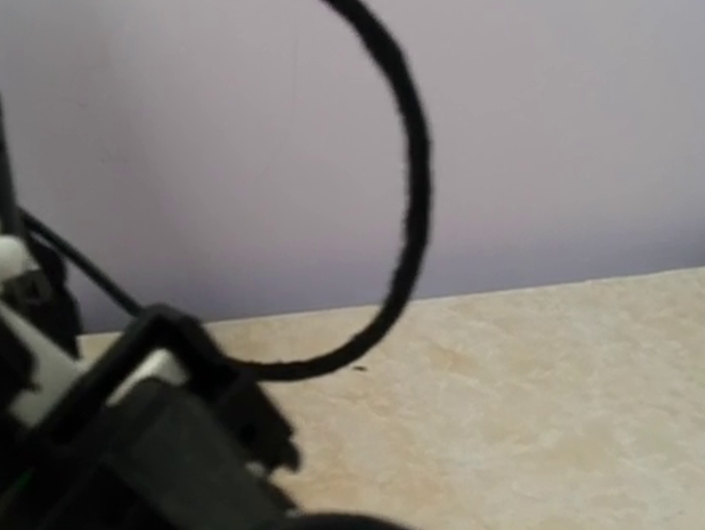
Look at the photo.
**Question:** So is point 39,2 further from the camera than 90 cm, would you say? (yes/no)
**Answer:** no

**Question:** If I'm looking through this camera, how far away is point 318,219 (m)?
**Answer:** about 0.74 m

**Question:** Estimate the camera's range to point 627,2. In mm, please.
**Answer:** about 710 mm

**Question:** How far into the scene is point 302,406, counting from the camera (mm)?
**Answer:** about 611 mm

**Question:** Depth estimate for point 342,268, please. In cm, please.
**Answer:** about 77 cm

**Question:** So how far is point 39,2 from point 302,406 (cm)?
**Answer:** about 37 cm

